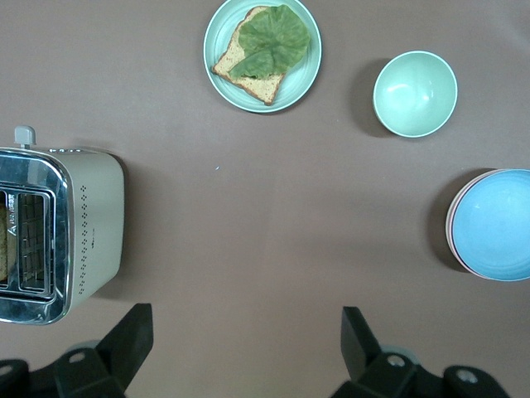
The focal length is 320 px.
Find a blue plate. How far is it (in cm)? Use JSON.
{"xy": [299, 79], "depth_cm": 55.6}
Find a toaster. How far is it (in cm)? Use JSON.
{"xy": [61, 195], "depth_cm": 42.9}
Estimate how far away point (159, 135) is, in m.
0.587
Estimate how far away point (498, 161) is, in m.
0.580
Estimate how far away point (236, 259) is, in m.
0.619
